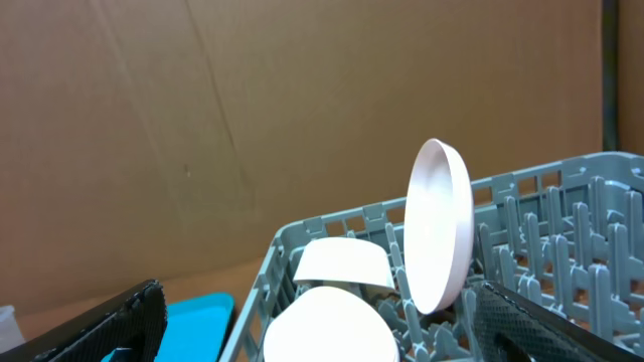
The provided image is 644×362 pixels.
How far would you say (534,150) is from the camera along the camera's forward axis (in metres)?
0.605

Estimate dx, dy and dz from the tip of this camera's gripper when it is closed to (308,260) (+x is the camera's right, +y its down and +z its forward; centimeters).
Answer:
(-1.2, 5.5, 26.8)

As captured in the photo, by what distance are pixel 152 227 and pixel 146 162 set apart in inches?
5.36

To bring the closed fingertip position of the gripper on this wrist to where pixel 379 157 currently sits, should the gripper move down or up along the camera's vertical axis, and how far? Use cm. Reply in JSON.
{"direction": "up", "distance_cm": 7.6}

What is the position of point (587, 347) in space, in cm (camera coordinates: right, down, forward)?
(4.9, 3.1, 5.9)

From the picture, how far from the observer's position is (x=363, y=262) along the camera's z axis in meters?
0.343

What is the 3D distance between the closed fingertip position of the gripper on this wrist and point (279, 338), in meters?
0.194

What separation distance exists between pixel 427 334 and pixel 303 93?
0.420 m

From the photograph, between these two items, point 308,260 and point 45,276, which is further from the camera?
point 45,276

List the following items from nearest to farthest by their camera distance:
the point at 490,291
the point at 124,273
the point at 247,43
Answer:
the point at 490,291, the point at 247,43, the point at 124,273

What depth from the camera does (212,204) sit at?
641 millimetres

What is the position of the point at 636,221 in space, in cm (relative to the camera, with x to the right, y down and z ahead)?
(35.0, 4.6, 35.7)

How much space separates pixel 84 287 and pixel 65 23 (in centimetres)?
52.5

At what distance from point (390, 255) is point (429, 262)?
0.114m

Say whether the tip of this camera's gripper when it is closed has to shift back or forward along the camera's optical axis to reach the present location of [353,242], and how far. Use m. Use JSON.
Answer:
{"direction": "forward", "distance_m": 0.264}

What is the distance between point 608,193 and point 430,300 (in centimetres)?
31.2

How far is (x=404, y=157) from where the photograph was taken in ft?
2.003

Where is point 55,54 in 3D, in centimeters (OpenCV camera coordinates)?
(-45.8, -21.8, 56.3)

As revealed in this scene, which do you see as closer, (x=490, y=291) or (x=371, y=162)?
(x=490, y=291)

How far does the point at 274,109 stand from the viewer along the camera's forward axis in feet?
1.927

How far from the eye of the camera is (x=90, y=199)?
641mm

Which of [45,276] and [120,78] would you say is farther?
[45,276]

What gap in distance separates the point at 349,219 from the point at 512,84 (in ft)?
1.247

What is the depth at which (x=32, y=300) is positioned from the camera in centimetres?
71.0

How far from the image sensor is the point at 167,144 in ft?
1.992

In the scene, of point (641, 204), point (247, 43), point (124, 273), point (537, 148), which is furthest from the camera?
point (124, 273)

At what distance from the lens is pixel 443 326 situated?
1.069ft
